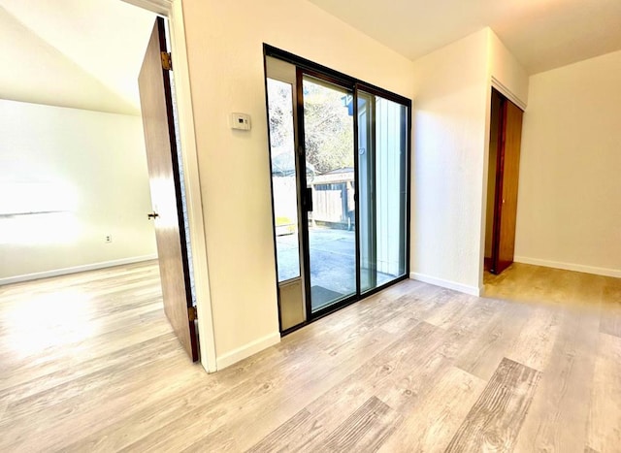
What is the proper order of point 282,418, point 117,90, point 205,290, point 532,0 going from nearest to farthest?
point 282,418, point 205,290, point 532,0, point 117,90

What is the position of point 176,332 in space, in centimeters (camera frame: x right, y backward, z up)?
(-106, -203, -84)

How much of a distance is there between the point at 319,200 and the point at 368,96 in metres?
1.15

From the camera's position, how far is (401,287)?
2.81 meters

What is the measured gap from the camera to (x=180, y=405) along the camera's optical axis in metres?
1.35

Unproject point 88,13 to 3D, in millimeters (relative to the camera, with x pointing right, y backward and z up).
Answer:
(-1930, -2234, 1858)

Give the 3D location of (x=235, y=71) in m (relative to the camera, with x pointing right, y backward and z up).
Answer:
(-0.45, -1.54, 0.93)

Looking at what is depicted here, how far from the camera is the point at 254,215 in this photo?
171cm

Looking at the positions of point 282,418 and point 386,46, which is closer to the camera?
point 282,418

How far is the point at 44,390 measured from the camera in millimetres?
1514

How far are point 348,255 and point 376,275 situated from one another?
1.64 feet

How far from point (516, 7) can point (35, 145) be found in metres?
5.63

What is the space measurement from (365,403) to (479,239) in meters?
1.91

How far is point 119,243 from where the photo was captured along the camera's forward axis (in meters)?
4.26

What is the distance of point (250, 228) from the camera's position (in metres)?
1.70

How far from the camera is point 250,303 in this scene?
1.74m

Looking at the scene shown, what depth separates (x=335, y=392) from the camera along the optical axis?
1.39 metres

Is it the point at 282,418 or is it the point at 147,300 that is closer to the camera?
the point at 282,418

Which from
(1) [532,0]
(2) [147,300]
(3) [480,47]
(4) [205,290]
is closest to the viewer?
(4) [205,290]

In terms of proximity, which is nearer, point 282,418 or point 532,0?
point 282,418

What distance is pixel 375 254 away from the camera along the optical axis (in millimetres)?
2795

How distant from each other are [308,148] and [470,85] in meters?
1.66

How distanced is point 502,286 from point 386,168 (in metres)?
1.77
